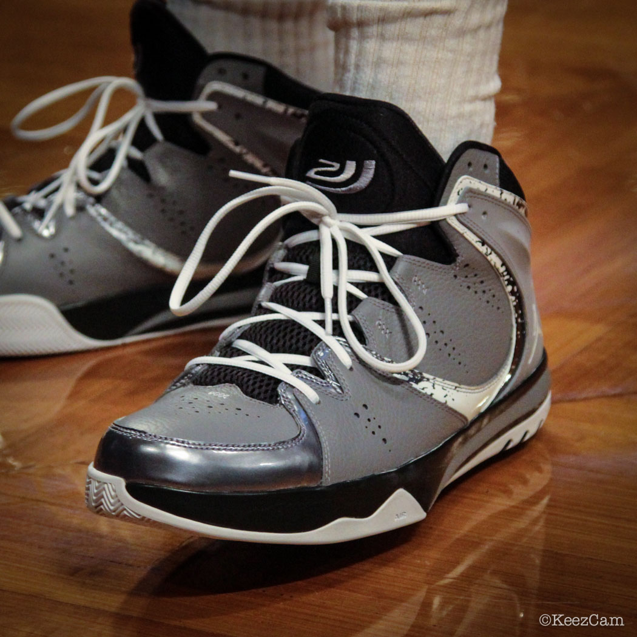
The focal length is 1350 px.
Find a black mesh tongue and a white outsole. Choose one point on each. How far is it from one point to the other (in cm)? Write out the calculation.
Black mesh tongue: at (355, 184), depth ≈ 71.2 cm
White outsole: at (337, 530), depth ≈ 66.6 cm
Gap across the image ≈ 17.5 cm
Depth gap = 71.2 - 66.6 = 4.6 cm
Straight-line distance = √(gap across the image² + depth gap²) = √(17.5² + 4.6²) = 18.1 cm
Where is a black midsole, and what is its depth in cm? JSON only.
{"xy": [352, 491], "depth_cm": 66.9}
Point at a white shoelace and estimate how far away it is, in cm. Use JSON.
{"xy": [296, 272], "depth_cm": 72.8}
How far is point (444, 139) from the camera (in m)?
0.741
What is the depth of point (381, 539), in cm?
70.2
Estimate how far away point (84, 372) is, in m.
0.916
